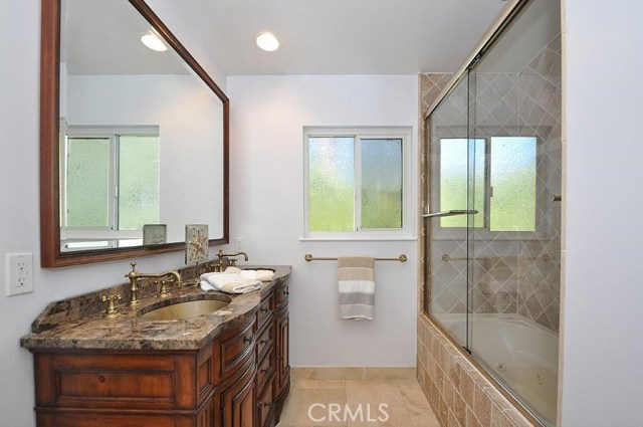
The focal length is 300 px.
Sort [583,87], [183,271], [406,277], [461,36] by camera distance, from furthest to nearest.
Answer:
1. [406,277]
2. [461,36]
3. [183,271]
4. [583,87]

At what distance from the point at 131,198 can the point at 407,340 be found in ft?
7.13

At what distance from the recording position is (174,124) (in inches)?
65.1

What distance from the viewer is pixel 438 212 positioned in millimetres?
2240

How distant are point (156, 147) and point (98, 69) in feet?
1.37

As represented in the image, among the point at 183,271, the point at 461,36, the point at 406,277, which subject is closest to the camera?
the point at 183,271

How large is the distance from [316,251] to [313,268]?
143 mm

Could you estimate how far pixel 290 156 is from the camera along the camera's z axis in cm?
244

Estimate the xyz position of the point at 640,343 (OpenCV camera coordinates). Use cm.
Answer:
(78, 32, 72)

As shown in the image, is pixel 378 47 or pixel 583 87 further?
pixel 378 47

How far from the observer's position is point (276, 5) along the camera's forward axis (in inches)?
71.4

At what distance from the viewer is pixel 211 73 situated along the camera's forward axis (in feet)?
7.04

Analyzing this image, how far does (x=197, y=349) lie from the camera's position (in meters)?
0.84

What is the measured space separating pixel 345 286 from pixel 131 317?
1.51 meters

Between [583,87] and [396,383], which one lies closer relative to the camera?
[583,87]

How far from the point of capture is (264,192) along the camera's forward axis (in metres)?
2.45

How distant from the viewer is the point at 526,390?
1.28 metres

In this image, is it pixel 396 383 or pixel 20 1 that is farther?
pixel 396 383

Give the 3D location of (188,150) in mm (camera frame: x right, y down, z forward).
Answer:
(-802, -381, 1788)

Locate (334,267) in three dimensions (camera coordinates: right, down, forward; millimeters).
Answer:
(103, 444, 2432)

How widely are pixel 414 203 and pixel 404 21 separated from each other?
4.23ft

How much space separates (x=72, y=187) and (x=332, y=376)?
2161mm

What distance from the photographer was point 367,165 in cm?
253
